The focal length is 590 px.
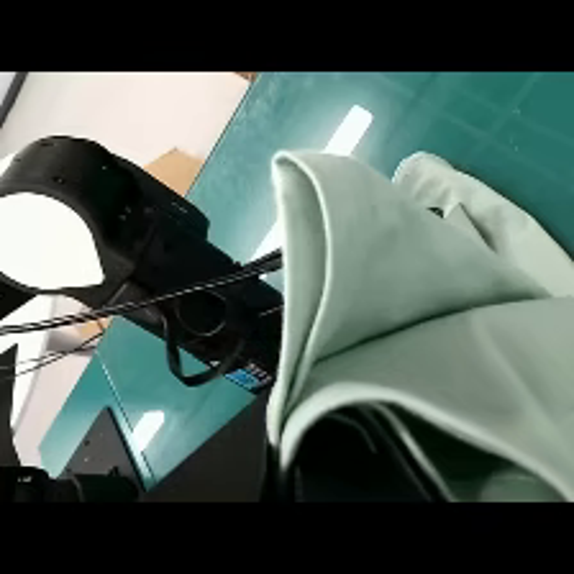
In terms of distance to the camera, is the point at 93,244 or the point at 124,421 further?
the point at 124,421

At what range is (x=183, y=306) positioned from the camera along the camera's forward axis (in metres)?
0.357

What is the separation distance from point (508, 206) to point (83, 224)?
0.910ft

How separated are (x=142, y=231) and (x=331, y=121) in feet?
0.953

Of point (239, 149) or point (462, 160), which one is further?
point (239, 149)

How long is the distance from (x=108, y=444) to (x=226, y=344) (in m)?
0.380

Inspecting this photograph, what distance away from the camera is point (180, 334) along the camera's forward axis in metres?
0.365

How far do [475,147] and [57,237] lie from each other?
30.7 centimetres

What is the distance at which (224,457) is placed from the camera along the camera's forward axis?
0.121m

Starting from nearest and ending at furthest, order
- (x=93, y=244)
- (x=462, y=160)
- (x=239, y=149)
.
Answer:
(x=93, y=244) < (x=462, y=160) < (x=239, y=149)

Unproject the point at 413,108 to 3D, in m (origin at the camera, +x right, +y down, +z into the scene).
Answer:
(0.135, -0.173, 0.484)

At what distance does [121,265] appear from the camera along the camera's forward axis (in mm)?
325

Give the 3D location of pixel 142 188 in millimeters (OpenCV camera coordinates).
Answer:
(-61, -75, 338)

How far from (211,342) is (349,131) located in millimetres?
268

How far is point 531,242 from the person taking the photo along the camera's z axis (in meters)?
0.379

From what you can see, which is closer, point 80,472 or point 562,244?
point 562,244

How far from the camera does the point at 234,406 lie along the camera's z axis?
560mm

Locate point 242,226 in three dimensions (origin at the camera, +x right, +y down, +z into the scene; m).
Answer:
(-0.007, -0.096, 0.610)

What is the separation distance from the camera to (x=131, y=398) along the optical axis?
68.8 cm

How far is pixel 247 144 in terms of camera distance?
2.074ft

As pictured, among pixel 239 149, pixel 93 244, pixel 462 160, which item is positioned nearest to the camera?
pixel 93 244

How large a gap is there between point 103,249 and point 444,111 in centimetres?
30.1

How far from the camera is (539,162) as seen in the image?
0.398m
